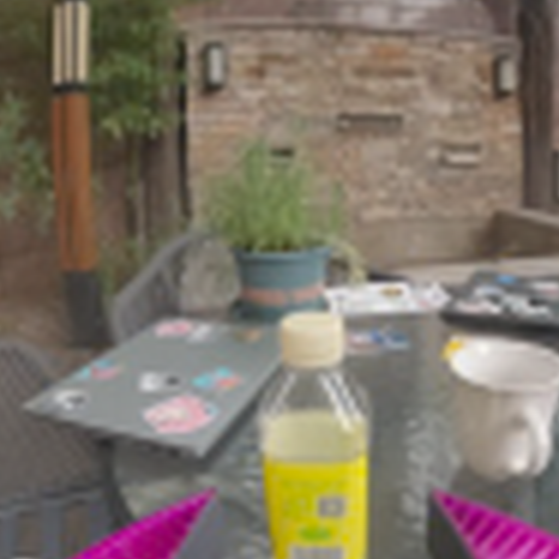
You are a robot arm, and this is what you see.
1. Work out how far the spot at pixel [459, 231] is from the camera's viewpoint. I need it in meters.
3.72 m
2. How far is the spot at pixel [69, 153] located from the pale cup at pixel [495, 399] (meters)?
2.24 m
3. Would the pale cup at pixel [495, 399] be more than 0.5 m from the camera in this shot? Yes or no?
no
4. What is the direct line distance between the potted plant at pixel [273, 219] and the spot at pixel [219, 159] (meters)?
2.64 m
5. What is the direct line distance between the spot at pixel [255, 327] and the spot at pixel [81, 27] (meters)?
1.99 m
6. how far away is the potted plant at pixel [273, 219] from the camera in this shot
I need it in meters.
0.72 m
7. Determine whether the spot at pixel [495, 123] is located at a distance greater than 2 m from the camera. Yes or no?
yes
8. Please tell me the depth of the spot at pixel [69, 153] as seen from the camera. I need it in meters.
2.18 m
